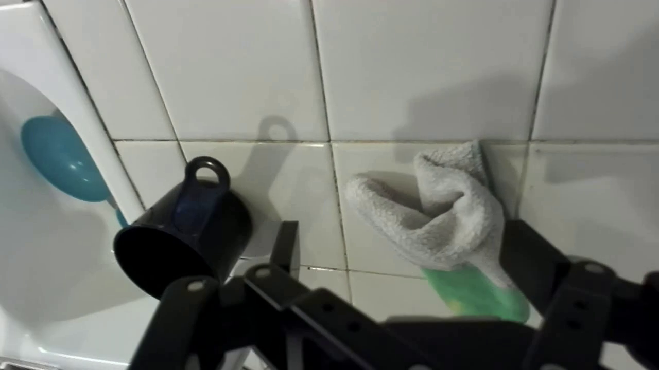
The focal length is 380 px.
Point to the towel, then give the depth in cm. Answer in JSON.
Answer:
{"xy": [458, 225], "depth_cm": 20.9}

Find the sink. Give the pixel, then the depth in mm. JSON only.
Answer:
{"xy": [77, 102], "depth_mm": 269}

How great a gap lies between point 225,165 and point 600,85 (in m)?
0.224

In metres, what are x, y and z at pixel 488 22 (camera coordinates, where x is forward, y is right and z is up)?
(0.176, 0.073, 0.077)

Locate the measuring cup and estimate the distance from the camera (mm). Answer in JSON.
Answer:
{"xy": [201, 221], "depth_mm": 254}

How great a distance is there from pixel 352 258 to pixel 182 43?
0.611ft

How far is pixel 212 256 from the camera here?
0.830 ft

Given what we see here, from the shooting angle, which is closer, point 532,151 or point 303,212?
point 532,151

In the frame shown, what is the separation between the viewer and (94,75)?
254 millimetres

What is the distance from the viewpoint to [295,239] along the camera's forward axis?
14.0cm

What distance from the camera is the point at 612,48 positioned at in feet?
0.556

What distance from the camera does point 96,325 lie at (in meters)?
0.601

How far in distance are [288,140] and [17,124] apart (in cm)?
56.2

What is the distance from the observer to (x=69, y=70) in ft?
0.839

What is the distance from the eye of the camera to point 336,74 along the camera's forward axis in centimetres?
20.9

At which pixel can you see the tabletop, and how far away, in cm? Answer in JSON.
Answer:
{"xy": [432, 67], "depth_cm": 19.4}

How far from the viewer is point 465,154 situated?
214mm

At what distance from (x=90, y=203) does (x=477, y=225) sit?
0.676 meters

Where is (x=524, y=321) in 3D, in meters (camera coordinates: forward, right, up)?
(0.235, 0.119, -0.084)

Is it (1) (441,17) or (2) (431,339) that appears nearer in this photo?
(2) (431,339)

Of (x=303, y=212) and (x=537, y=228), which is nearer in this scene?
(x=537, y=228)
